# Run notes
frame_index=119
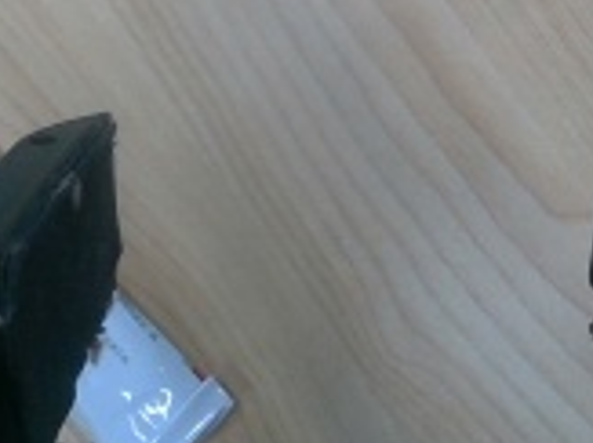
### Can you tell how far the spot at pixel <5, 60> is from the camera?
202 mm

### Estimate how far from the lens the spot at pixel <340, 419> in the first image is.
212 mm

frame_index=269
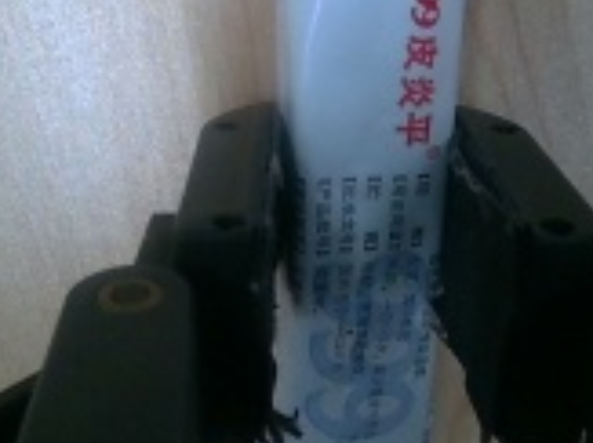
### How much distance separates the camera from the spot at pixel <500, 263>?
77 mm

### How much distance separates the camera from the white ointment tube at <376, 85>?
78 mm

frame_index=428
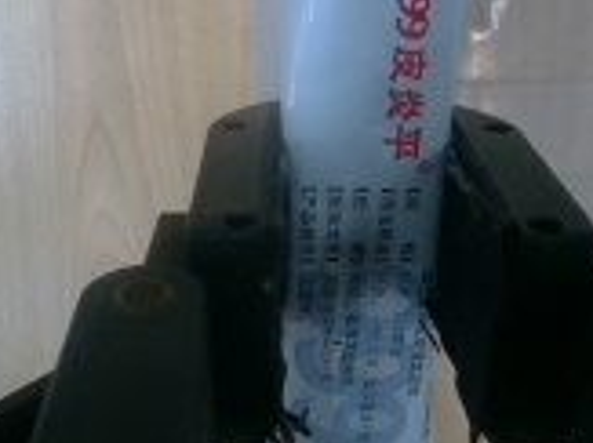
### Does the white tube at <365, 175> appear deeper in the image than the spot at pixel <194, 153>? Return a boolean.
false

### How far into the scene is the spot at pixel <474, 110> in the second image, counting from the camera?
107 mm

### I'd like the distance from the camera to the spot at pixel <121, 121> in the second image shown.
109 mm

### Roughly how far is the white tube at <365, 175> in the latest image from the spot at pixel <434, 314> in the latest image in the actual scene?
20 mm

